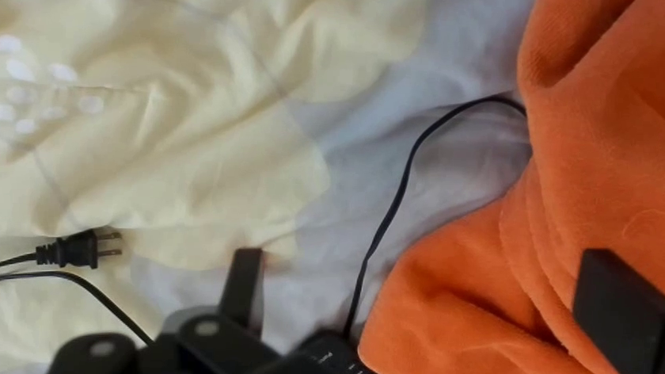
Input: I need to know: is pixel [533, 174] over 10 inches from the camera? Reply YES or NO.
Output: YES
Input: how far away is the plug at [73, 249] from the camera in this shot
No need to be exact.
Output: 14 inches
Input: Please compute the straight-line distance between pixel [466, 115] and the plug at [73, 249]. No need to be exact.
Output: 10 inches
